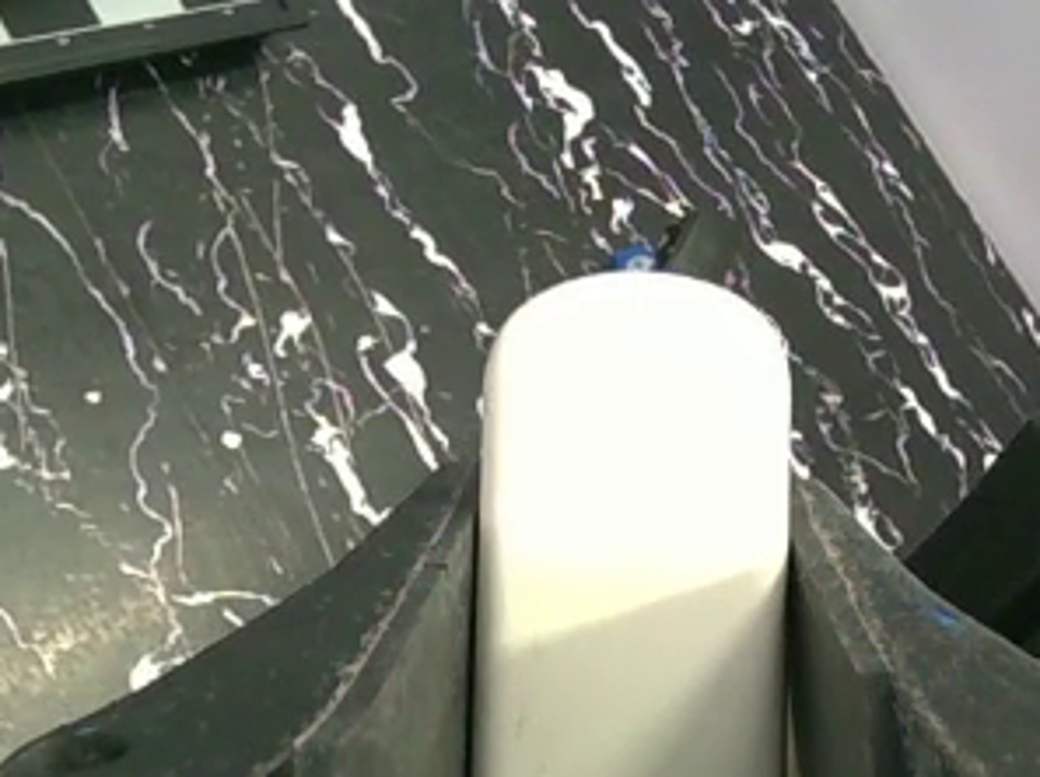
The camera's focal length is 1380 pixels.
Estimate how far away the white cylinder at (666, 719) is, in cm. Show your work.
True size ≈ 2.7 cm
Edge pixels: (474, 715), (782, 722)
Size in pixels = √((782 - 474)² + (722 - 715)²) = 308 px
Depth = focal length × true size / size in pixels = 1380 × 2.7 / 308 = 12.1 cm
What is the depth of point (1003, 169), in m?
0.84
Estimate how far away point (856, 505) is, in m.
0.66
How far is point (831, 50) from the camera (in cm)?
82.8
